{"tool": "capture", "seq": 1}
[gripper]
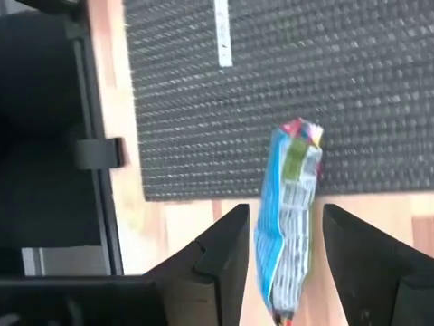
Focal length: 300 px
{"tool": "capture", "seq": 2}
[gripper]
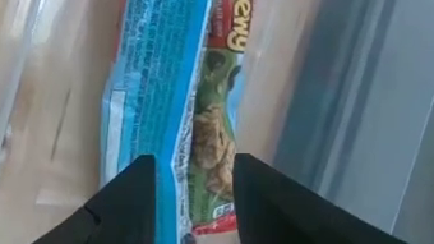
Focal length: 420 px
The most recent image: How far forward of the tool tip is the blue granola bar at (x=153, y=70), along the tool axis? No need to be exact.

About 0.05 m.

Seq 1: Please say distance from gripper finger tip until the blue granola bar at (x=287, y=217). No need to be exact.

About 0.06 m.

